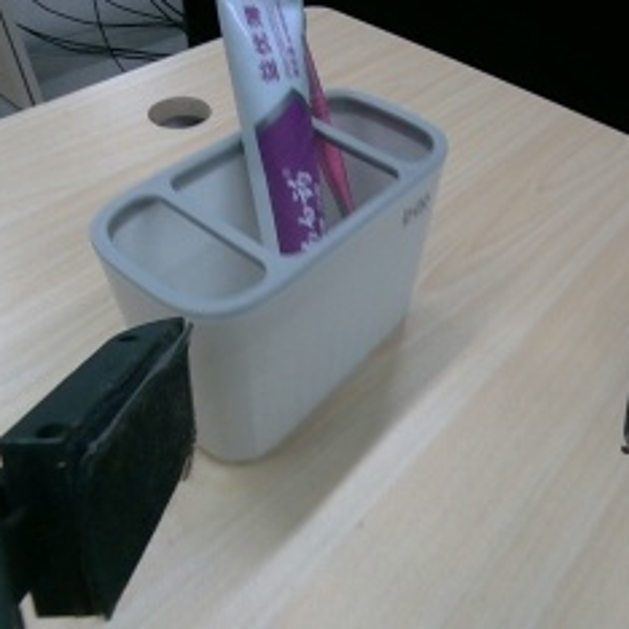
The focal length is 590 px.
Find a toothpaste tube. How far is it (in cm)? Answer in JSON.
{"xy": [267, 49], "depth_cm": 22.5}
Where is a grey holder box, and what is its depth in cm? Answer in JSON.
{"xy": [291, 313], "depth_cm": 21.2}
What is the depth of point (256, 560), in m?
0.242
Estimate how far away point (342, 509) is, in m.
0.260
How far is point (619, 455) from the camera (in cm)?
29.0
